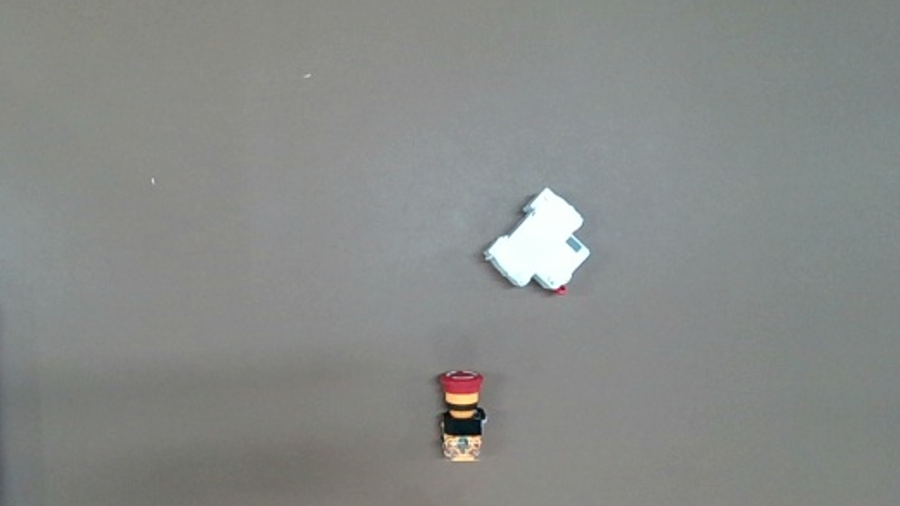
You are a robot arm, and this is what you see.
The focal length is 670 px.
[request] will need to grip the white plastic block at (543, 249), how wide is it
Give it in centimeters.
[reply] 8.1
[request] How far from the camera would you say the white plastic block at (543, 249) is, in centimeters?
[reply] 57.1
